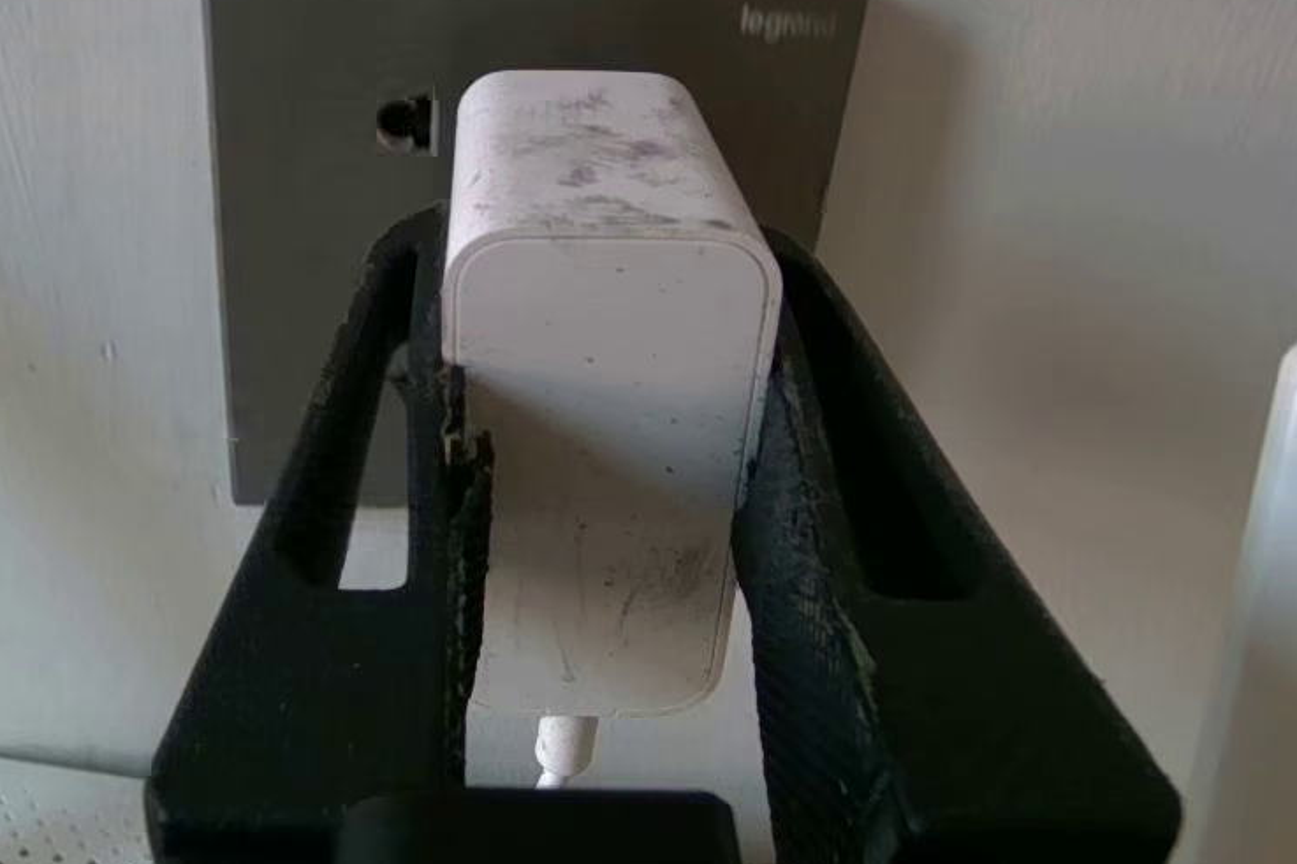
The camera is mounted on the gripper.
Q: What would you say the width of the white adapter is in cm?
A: 3cm
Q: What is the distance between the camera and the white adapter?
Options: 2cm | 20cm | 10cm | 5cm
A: 10cm
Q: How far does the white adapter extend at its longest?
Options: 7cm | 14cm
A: 7cm
